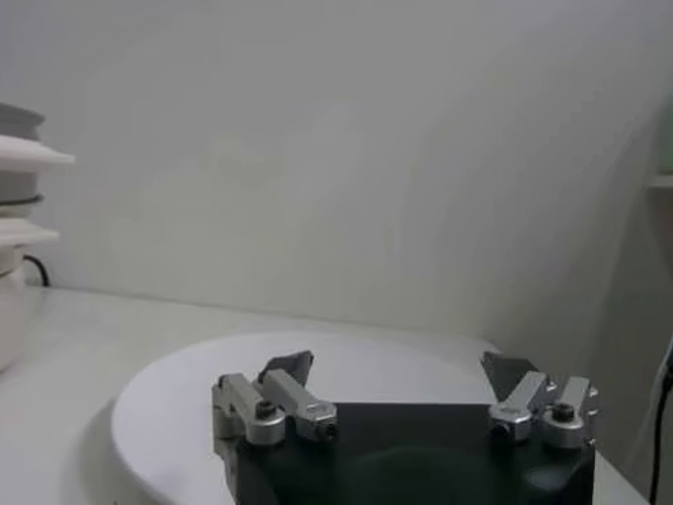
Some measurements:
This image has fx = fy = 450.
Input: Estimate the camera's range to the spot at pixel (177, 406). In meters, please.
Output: 0.349
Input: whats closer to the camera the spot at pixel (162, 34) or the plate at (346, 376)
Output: plate at (346, 376)
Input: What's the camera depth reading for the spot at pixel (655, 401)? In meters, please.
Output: 0.502
